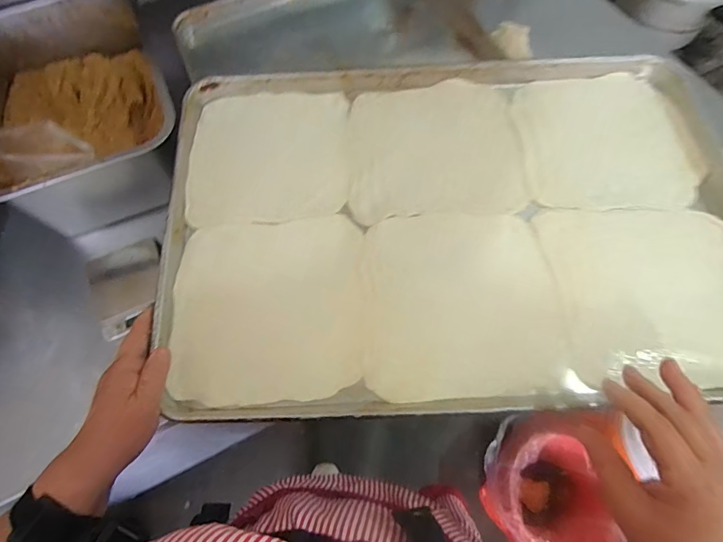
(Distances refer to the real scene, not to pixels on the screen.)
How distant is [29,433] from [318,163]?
535 mm

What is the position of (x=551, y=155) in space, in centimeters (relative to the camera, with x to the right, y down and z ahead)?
(21.6, -13.3, 49.6)

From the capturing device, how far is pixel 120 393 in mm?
329

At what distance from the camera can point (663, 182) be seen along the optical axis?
492mm

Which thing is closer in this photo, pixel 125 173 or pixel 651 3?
pixel 125 173

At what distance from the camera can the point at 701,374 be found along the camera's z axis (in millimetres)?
427

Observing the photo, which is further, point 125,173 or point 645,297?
point 125,173

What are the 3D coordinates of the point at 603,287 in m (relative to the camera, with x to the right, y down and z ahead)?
(0.241, 0.016, 0.442)

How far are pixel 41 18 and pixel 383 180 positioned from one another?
1.959 feet

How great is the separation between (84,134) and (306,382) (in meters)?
0.49

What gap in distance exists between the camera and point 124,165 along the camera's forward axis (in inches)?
19.02

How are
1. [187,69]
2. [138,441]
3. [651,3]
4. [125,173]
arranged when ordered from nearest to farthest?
[138,441]
[125,173]
[187,69]
[651,3]

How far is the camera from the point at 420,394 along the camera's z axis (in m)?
0.39

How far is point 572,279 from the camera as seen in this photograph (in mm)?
438

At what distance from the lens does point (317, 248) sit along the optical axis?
43.4cm

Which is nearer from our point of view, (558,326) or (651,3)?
(558,326)

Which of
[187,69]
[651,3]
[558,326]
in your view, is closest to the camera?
[558,326]

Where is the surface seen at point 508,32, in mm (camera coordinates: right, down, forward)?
(248, -408, 725)

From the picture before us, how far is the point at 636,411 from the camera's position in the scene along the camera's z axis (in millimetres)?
307

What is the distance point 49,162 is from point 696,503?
0.65 metres

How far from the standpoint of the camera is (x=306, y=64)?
25.14 inches

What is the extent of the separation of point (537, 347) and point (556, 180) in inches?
7.79

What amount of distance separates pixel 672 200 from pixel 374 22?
480 mm
